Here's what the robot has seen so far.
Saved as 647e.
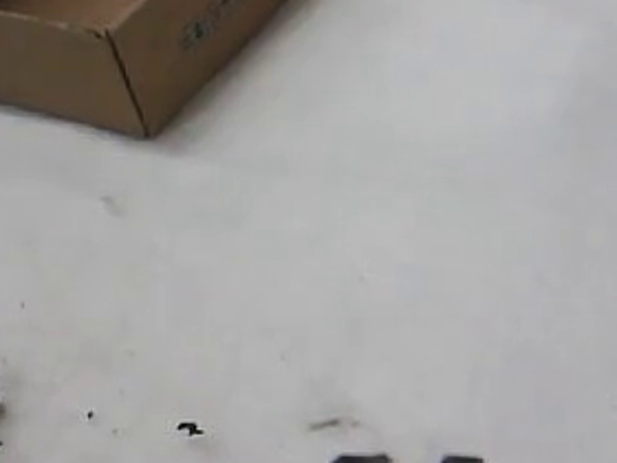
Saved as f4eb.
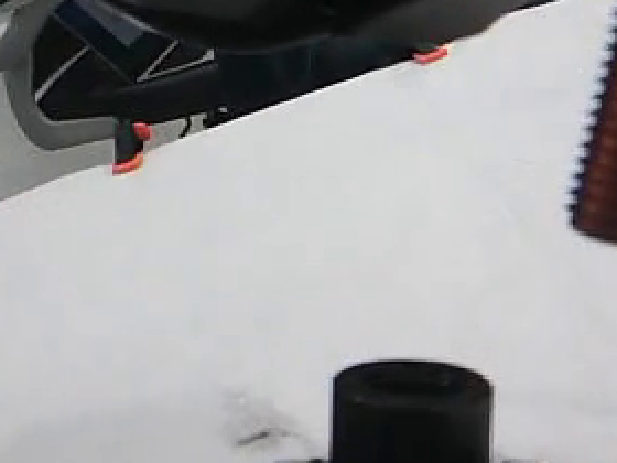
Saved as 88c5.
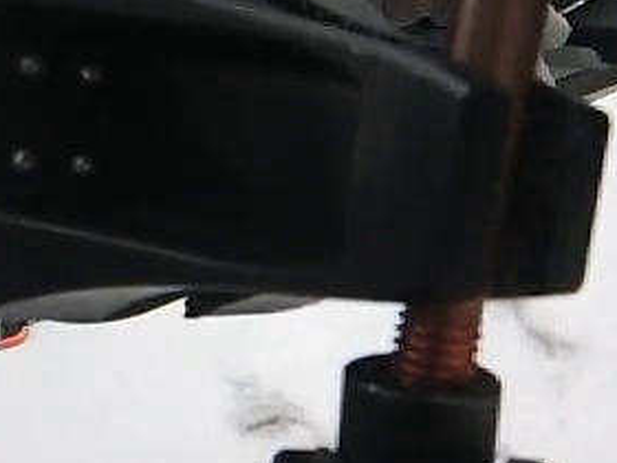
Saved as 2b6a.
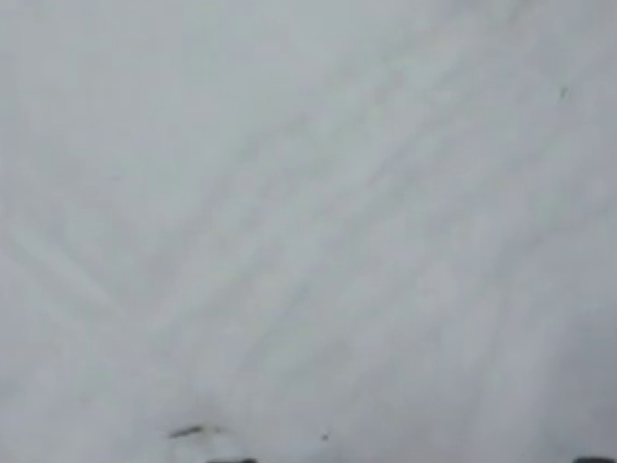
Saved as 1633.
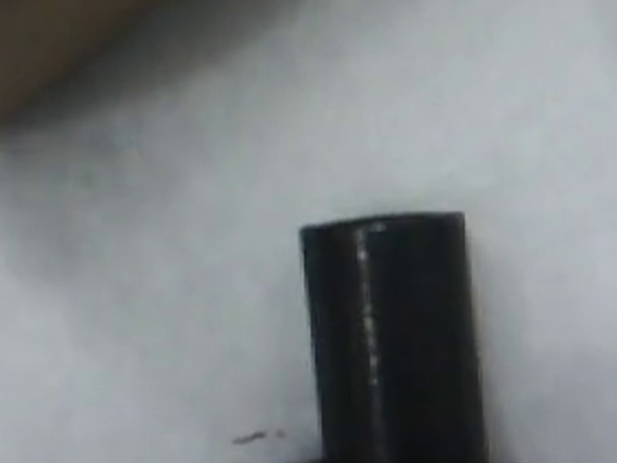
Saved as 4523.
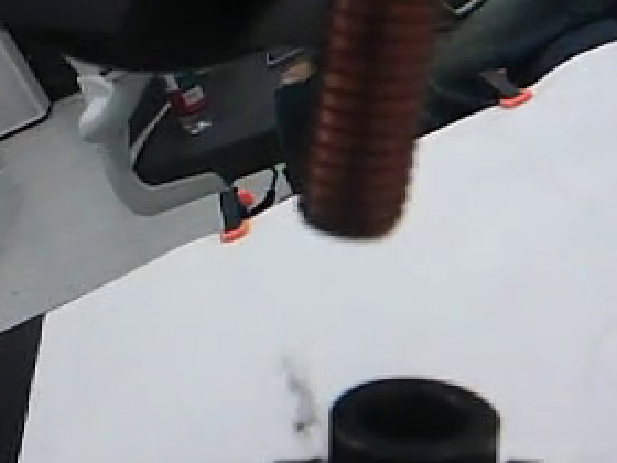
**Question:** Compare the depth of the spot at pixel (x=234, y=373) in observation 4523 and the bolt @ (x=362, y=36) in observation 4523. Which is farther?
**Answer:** spot at pixel (x=234, y=373) in observation 4523

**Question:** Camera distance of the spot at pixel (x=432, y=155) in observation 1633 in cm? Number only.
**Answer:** 12.7

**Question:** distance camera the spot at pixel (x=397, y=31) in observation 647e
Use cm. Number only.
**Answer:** 48.0

